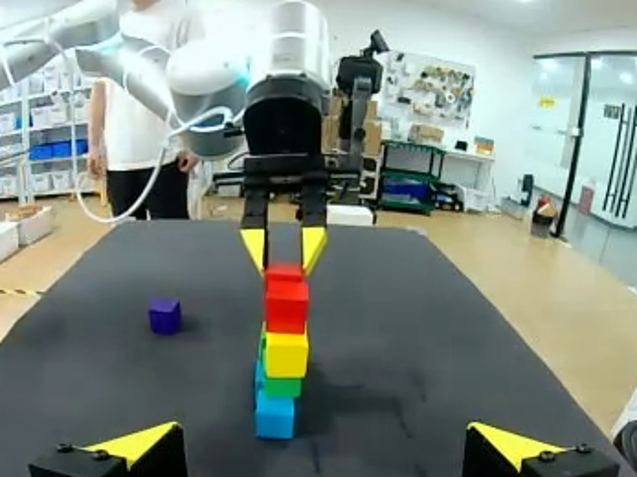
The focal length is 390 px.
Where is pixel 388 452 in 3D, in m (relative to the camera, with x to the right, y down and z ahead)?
(0.056, 0.174, 0.279)

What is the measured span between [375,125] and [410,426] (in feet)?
12.202

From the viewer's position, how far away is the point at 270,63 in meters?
0.370

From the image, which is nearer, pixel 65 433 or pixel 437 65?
pixel 65 433

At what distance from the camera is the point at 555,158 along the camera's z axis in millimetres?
4053

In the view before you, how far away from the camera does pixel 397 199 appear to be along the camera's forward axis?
4128 millimetres

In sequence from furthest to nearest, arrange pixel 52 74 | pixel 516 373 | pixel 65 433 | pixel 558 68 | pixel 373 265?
pixel 558 68 → pixel 52 74 → pixel 373 265 → pixel 516 373 → pixel 65 433

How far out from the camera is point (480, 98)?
442.6cm

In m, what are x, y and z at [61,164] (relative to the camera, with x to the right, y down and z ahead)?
(-3.068, -1.001, 3.873)

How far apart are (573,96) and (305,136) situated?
15.638 ft

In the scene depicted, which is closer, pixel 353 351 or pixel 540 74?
pixel 353 351

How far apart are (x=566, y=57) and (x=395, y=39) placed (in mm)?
2139

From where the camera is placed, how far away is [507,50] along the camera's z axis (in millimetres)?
4230

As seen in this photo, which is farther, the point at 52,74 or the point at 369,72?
the point at 52,74

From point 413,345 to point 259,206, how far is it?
24.3cm

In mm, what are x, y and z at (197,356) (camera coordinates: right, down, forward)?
(-130, 122, 383)

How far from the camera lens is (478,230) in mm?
3757

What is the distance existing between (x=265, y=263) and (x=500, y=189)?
202.79 inches

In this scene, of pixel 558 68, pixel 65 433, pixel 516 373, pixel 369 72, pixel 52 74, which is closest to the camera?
pixel 65 433

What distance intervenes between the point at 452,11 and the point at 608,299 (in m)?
3.765

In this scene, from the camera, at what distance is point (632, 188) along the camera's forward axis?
286.8 cm

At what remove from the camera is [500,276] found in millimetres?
2658

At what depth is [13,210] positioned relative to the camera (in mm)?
3063
